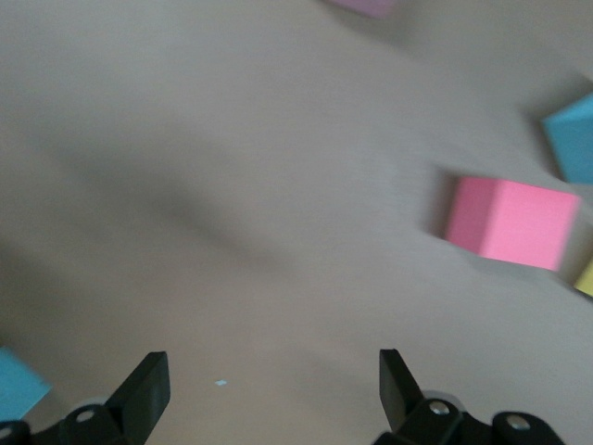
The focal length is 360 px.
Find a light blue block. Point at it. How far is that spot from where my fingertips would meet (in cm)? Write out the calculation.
Where the fingertips would meet: pixel (275, 354), depth ~ 16.4 cm
Light blue block: pixel (569, 127), depth ~ 28.6 cm
Forward = object depth - fingertip depth = 28.6 - 16.4 = 12.2 cm
Right of the fingertips ~ 22.9 cm
Down from the fingertips ~ -13.7 cm
Straight-line distance = sqrt(forward**2 + right**2 + down**2) = sqrt(12.2**2 + 22.9**2 + (-13.7)**2) = 29.3 cm
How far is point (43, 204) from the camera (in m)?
0.30
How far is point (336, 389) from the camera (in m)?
0.34
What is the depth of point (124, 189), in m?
0.30
